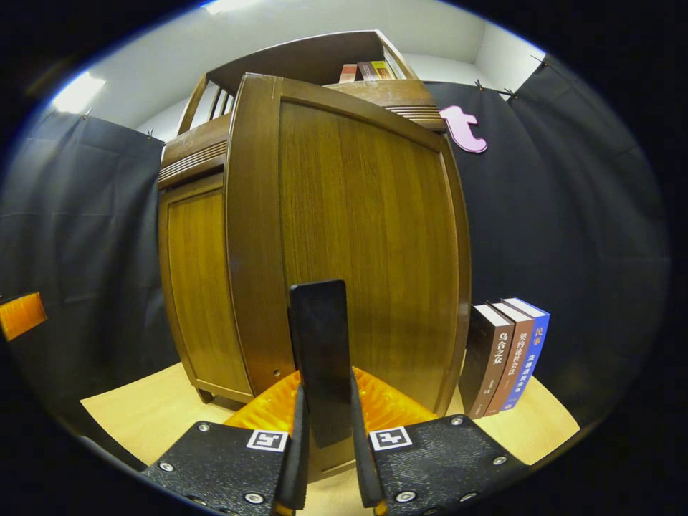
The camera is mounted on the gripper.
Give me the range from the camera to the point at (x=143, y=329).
about 842 mm
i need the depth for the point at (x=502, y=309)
about 397 mm
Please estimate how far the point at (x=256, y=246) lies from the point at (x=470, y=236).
about 789 mm
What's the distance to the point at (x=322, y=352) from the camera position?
about 117 mm
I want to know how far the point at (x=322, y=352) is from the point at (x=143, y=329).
about 1356 mm
